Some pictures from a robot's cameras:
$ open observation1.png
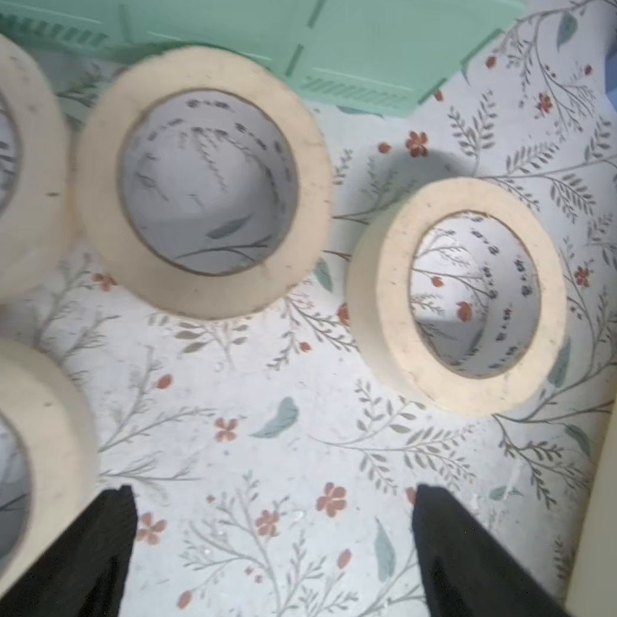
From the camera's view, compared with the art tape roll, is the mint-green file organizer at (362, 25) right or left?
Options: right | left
right
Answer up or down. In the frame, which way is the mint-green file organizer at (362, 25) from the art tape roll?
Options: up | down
up
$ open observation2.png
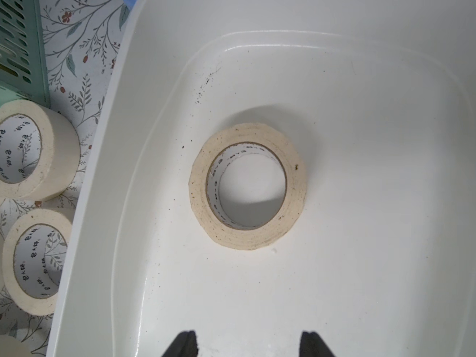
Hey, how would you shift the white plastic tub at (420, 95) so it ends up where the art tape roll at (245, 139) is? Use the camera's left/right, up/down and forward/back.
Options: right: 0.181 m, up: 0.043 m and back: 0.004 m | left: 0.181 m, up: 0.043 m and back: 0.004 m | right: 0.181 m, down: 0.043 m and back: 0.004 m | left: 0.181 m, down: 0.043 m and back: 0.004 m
left: 0.181 m, down: 0.043 m and back: 0.004 m
